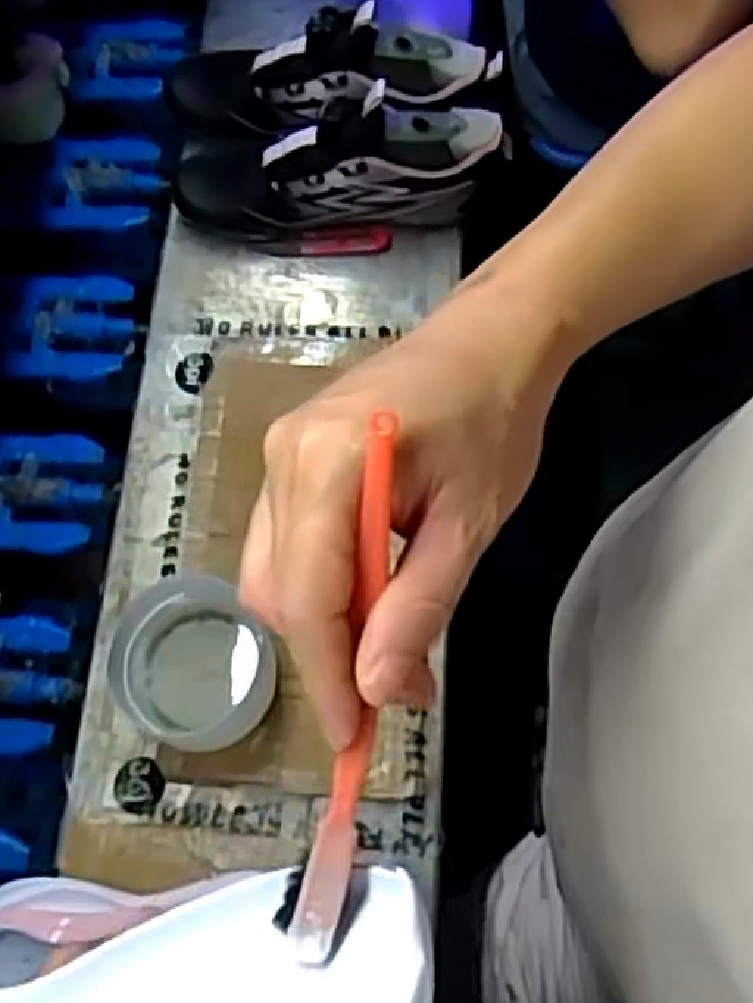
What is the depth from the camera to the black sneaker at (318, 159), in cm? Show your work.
Opposite edges: (172, 182), (503, 150)
Actual size across the view ≈ 24.8 cm
Size in pixels = √((503 − 172)² + (182 − 150)²) = 333 px
Focal length ≈ 1030 px
Distance = focal length × actual size ÷ size in pixels = 1030 × 24.8 ÷ 333 = 76.7 cm
